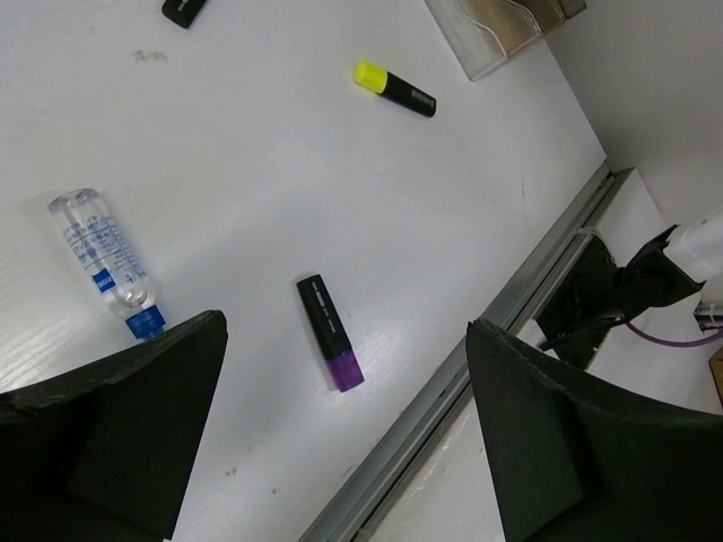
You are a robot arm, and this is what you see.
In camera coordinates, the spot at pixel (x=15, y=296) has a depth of 28.6 cm.
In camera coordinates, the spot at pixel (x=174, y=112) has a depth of 36.0 cm.
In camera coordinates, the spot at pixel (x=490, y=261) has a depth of 53.1 cm.
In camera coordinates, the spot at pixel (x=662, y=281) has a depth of 48.3 cm.
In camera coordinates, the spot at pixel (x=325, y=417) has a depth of 38.8 cm.
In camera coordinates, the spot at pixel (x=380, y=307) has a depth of 43.6 cm.
